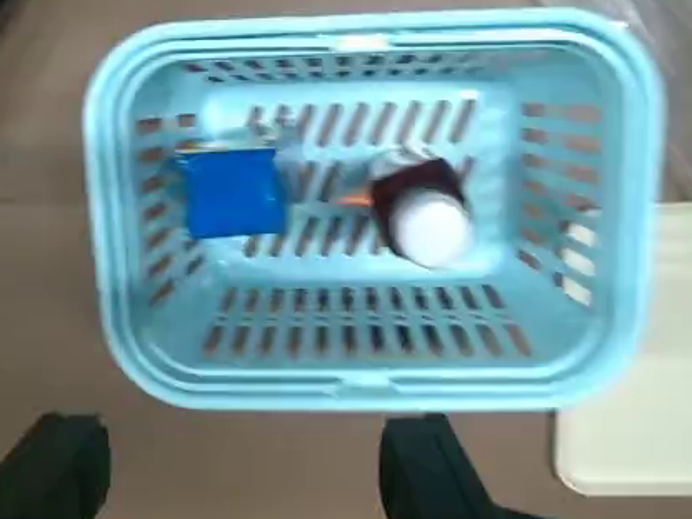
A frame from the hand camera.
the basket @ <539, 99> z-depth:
0.465 meters
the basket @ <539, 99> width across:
0.321 meters
